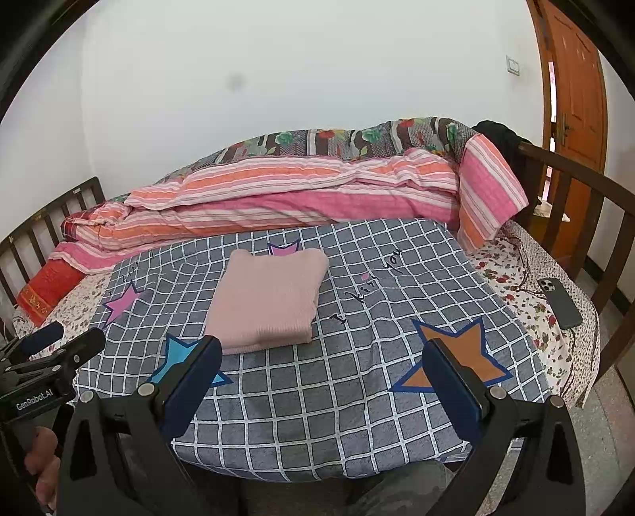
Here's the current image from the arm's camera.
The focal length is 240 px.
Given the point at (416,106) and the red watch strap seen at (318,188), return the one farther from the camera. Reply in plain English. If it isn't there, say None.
None
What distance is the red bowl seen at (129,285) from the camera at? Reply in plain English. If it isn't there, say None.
None
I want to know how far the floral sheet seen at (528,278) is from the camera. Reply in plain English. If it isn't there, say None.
The depth is 40.1 centimetres.
